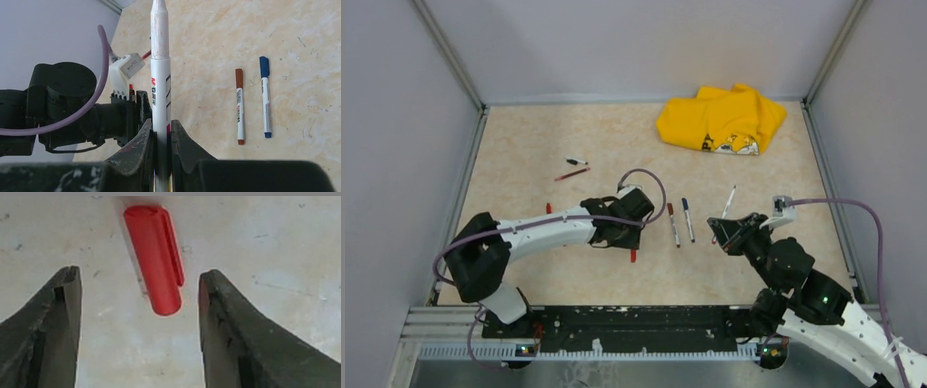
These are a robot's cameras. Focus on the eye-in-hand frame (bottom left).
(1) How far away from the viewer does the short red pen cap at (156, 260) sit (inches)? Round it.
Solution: 7 inches
